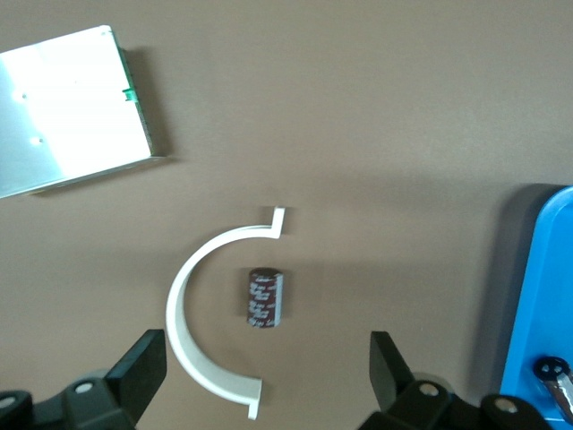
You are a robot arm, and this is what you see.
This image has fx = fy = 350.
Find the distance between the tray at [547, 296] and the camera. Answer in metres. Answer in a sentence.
The depth is 0.329 m.
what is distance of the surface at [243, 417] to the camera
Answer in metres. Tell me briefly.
About 0.348 m.
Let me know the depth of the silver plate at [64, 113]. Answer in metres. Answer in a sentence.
I'd say 0.259 m.
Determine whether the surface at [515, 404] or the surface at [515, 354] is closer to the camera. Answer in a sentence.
The nearer one is the surface at [515, 404].
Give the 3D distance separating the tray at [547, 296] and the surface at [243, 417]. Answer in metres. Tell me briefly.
Just about 0.320 m.
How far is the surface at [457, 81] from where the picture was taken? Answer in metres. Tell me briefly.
Maybe 0.298 m.
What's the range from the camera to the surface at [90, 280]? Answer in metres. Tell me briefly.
About 0.321 m.
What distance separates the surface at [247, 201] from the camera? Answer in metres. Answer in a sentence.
It's 0.311 m away.
